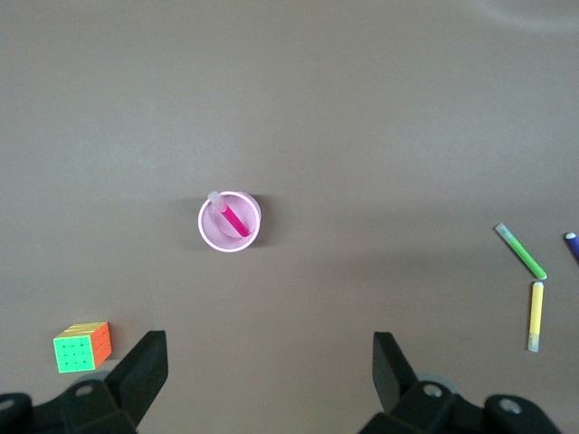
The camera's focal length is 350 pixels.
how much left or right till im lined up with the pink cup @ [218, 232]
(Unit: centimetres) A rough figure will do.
Just about 11 centimetres to the left.
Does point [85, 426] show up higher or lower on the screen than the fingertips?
In the picture, point [85, 426] appears lower than the fingertips.
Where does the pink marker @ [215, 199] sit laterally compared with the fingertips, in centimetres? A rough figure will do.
Estimate: 10 centimetres to the left.
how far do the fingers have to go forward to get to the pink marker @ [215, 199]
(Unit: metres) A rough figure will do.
Something like 0.34 metres.
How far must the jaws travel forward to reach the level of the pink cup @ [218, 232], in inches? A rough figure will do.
About 17 inches along the axis.
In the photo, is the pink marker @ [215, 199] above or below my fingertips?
The pink marker @ [215, 199] appears above the fingertips in the photo.
